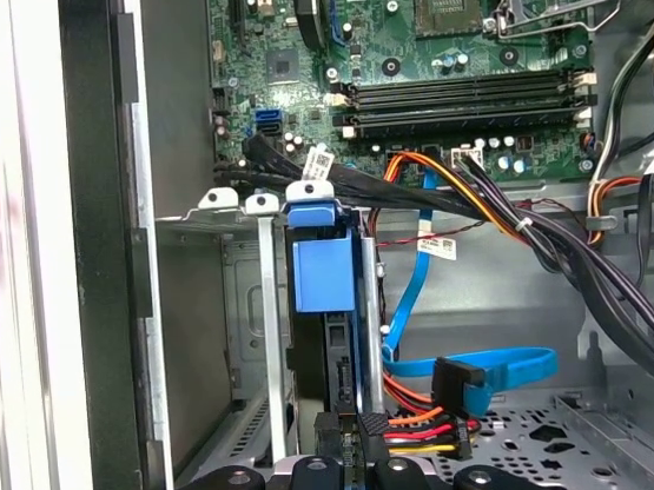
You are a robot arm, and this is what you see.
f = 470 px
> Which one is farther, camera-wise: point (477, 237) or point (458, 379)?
Point (477, 237) is deeper.
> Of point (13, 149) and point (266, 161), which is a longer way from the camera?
Probably point (13, 149).
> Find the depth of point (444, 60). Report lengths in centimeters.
It's 30.4 centimeters away.
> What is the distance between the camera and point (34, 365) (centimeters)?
Close to 34.7 centimeters.
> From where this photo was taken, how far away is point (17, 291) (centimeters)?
Depth: 34.8 centimeters.
